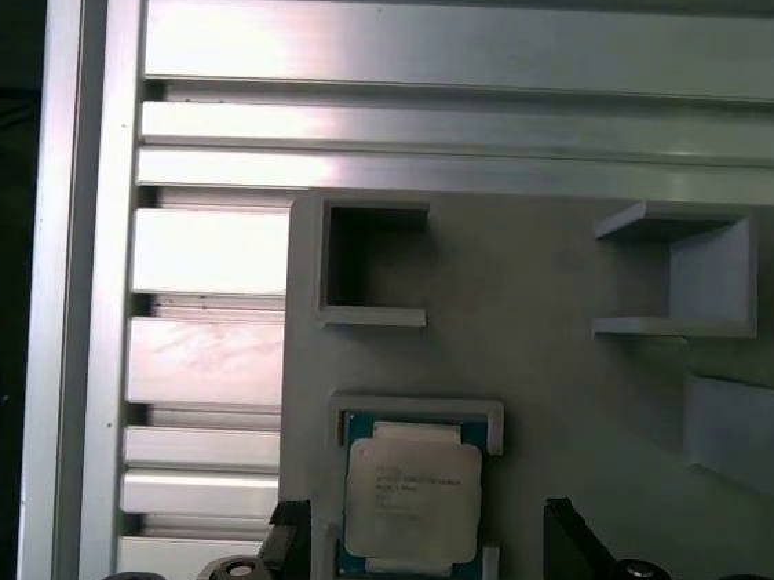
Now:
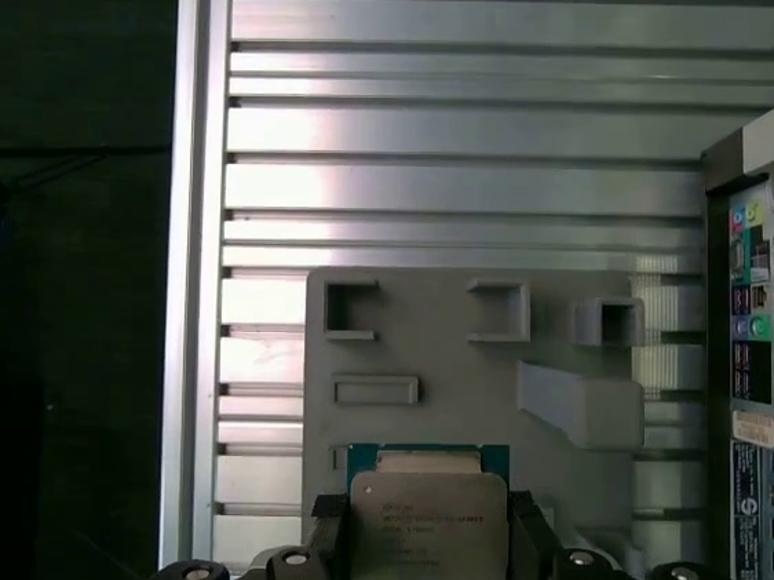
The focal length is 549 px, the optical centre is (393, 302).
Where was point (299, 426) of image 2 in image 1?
[271, 484]
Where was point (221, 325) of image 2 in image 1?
[133, 294]
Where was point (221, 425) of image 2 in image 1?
[128, 479]
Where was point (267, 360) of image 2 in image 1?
[219, 361]
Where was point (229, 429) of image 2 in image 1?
[142, 487]
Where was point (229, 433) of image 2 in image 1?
[142, 494]
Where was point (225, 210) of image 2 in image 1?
[144, 82]
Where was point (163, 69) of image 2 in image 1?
hidden
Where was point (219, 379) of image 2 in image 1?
[128, 395]
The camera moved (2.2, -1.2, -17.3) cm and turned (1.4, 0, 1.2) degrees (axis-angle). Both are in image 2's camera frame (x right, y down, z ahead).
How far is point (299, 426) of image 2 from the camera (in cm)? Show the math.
In image 1: (271, 484)
Lens distortion: small
Corrected for the turn = (271, 484) rotated by (-1.4, 0, -1.2) degrees = (274, 502)
Shift in y = 502 - 426 = 76 px
Pixels from centre = 502 - 302 = 200 px
Depth = (focal length * move down - pixels from centre * move ahead) / shift = (549 * (-1.2) - 200 * (-17.3)) / 76 = (-658.8 - (-3460)) / 76 = 2801.2 / 76 = 36.9 cm
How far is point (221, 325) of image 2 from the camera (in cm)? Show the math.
In image 1: (133, 294)
Lens distortion: small
Corrected for the turn = (133, 294) rotated by (-1.4, 0, -1.2) degrees = (133, 313)
Shift in x = 133 - 221 = -88 px
Pixels from centre = 133 - 393 = -260 px
Depth = (focal length * move right - pixels from centre * move ahead) / shift = (549 * 2.2 - (-260) * (-17.3)) / (-88) = (1207.8 - 4498) / (-88) = -3290.2 / (-88) = 37.4 cm
